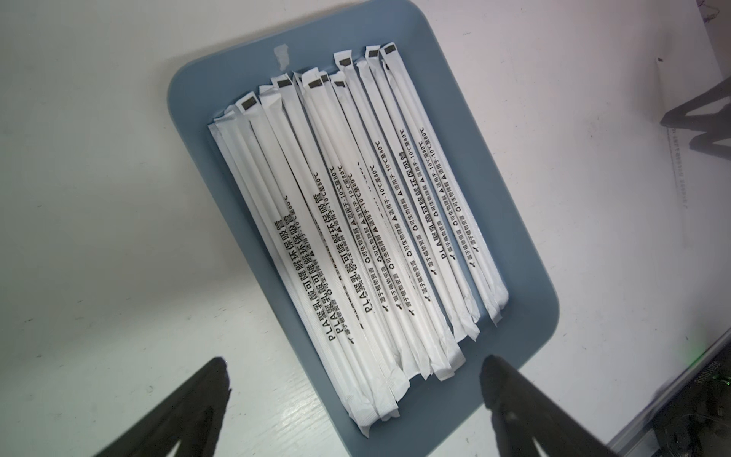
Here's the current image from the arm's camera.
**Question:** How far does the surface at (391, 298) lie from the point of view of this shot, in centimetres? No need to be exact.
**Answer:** 20 centimetres

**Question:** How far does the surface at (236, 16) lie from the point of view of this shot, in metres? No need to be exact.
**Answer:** 0.20 metres

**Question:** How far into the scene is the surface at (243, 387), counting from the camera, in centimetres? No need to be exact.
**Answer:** 18 centimetres

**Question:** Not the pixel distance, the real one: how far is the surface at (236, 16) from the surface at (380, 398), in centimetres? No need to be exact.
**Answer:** 29 centimetres

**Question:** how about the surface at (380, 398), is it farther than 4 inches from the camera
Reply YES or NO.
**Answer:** YES

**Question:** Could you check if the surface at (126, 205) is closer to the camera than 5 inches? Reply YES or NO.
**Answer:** NO

